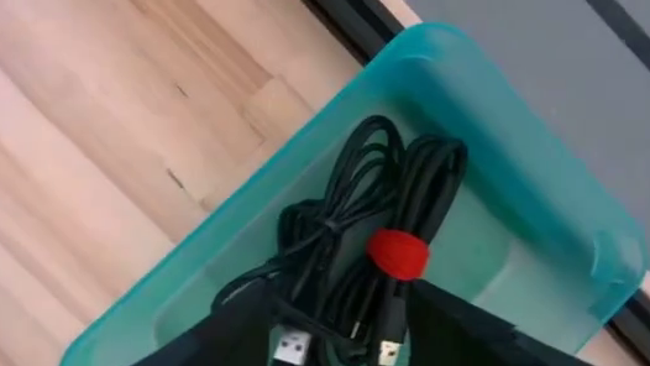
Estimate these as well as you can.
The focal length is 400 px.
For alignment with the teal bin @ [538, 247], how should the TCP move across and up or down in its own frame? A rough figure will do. It's 12cm to the right and 3cm down.
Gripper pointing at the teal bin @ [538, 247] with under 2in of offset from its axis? No.
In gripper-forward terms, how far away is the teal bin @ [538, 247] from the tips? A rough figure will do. 10cm in the pointing direction.
